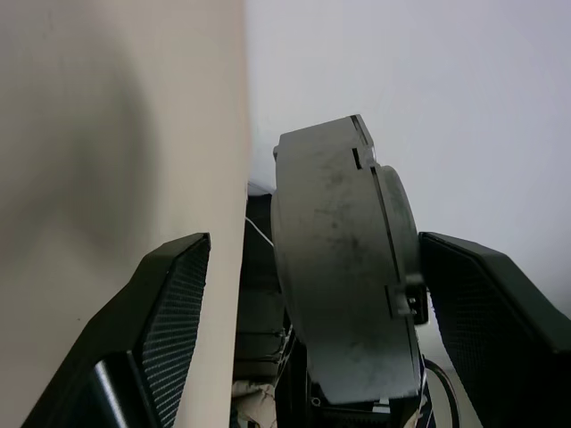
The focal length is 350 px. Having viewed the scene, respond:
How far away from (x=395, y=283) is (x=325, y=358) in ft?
0.09

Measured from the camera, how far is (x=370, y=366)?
0.09m

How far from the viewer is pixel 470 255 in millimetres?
78

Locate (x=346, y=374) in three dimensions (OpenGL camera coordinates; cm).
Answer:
(1.6, -4.3, -9.4)

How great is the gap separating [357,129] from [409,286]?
0.175 ft

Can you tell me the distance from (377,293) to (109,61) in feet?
0.53

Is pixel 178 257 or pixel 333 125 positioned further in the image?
pixel 333 125

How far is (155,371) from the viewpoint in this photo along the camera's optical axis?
64 millimetres

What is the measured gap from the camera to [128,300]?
6.6cm

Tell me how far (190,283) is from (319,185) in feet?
0.14

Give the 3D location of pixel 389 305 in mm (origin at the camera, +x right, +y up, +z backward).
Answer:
(25, -22, -84)

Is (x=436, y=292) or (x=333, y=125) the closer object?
(x=436, y=292)

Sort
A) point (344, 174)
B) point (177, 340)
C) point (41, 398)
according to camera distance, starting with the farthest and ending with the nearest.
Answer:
point (344, 174) → point (177, 340) → point (41, 398)

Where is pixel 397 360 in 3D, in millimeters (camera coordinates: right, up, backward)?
(29, -37, -90)

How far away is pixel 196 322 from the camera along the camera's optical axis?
98 mm

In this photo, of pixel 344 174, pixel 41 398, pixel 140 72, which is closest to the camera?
pixel 41 398

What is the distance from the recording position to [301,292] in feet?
0.28

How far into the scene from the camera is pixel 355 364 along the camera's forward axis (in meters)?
0.09

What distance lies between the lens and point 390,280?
3.29 inches

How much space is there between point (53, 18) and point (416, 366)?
0.16m

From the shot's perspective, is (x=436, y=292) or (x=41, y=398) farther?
(x=436, y=292)

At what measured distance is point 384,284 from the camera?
0.274ft

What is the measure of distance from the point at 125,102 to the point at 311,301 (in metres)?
0.15
